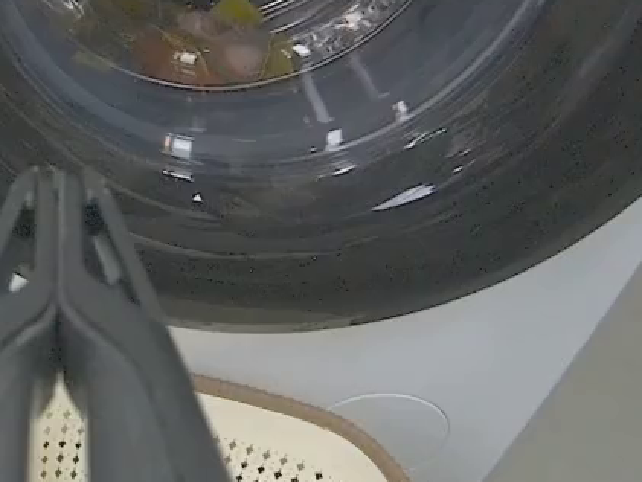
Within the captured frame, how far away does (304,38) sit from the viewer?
460 mm

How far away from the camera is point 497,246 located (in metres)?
0.486

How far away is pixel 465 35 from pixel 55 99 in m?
0.241

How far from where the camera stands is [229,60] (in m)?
0.458

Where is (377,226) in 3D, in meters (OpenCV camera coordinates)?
(0.030, -0.009, 0.471)

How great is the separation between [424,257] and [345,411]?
7.95 inches

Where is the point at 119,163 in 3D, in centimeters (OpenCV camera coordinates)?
(-11.7, -4.4, 44.0)

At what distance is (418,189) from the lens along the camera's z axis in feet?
1.525

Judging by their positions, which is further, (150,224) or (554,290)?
(554,290)

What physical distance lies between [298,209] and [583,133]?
0.153 meters

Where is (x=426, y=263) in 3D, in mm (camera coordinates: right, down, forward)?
(58, 12, 487)

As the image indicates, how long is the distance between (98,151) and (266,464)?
294 millimetres

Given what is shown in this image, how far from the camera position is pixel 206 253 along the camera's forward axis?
1.517ft

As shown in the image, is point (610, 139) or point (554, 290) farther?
point (554, 290)

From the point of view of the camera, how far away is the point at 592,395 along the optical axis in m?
0.931

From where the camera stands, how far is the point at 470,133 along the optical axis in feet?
1.484

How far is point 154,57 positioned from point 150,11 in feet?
0.095

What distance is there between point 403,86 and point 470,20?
0.051 meters

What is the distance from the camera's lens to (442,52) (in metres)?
0.471

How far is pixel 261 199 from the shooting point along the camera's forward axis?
46.2 cm
